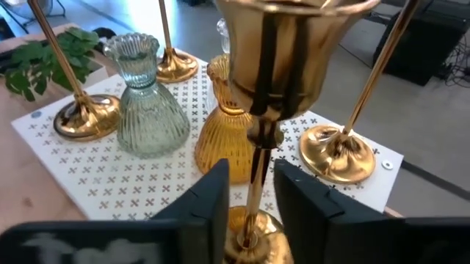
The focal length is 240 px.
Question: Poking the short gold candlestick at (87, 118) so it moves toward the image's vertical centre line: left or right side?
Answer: left

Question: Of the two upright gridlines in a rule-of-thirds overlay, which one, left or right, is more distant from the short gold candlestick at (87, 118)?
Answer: right

